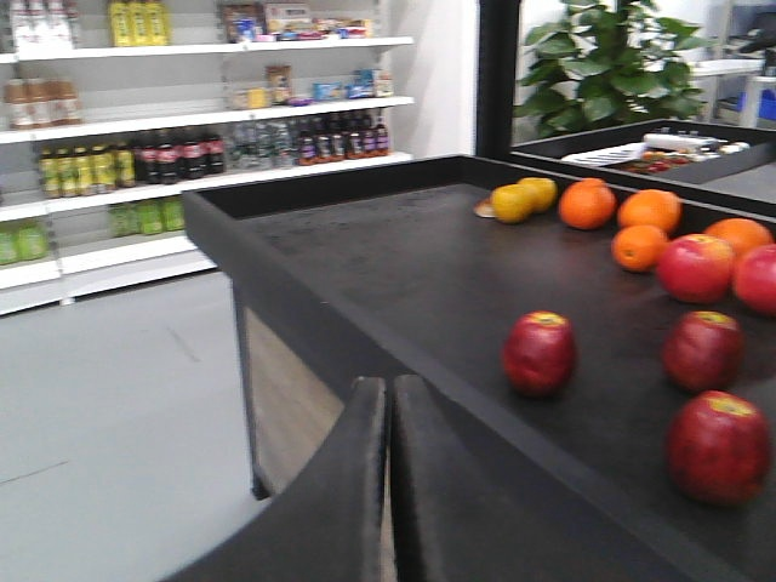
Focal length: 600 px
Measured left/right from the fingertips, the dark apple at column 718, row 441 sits 9.5 inches right.
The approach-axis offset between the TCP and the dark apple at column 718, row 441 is 10.1 inches.
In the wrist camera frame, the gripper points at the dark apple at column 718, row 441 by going down.
